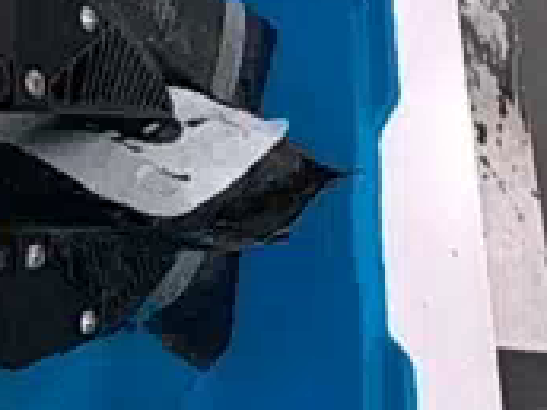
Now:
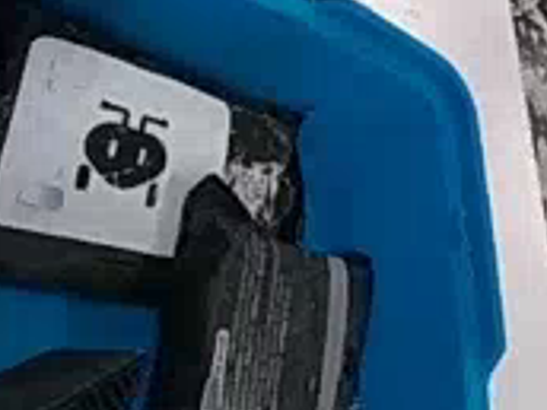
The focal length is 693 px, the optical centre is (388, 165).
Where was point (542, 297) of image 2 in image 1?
[456, 132]
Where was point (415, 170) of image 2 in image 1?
out of view
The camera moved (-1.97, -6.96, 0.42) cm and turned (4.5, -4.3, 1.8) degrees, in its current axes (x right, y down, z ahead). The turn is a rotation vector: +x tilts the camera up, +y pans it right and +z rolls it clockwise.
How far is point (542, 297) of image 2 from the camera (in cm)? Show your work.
In image 1: (456, 132)
Lens distortion: small
With the camera's turn undone = (456, 132) rotated by (-4.5, 4.3, -1.8) degrees = (509, 183)
Shift in y = 183 - 297 = -114 px
Pixels from centre = 183 - 165 = 18 px
Depth = (focal length * move down - pixels from centre * move ahead) / shift = (693 * (-6.96) - 18 * 0.42) / (-114) = (-4823.28 - 7.56) / (-114) = -4830.84 / (-114) = 42.4 cm
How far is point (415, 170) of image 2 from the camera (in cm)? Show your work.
In image 1: out of view, so can't triangulate
Depth by eye ≈ 27.8 cm
